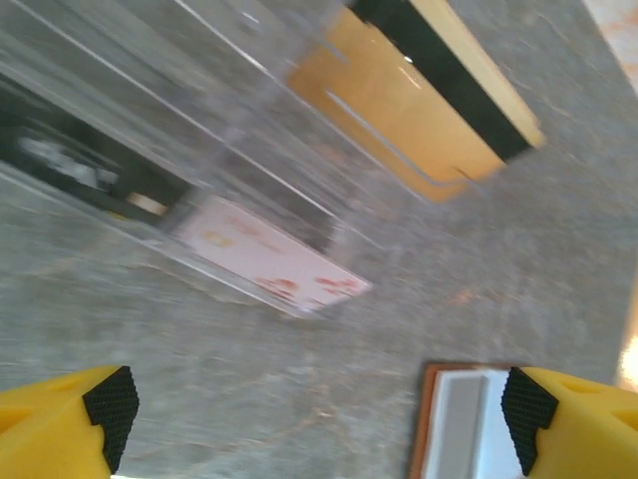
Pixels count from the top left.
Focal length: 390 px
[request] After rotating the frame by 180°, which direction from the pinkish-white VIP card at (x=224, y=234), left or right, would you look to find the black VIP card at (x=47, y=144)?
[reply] right
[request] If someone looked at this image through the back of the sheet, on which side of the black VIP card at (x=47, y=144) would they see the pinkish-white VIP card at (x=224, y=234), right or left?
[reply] left
